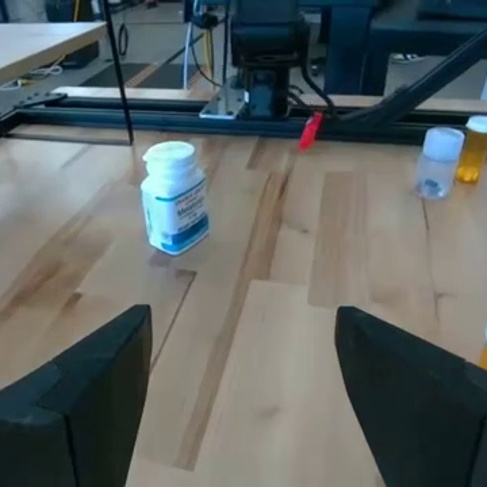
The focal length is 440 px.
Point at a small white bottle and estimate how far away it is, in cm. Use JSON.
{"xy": [172, 184], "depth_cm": 33.7}
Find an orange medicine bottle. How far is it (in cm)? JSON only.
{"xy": [482, 126], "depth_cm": 41.0}
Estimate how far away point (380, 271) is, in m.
0.34
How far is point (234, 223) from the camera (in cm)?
40.2
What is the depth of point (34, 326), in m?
0.31
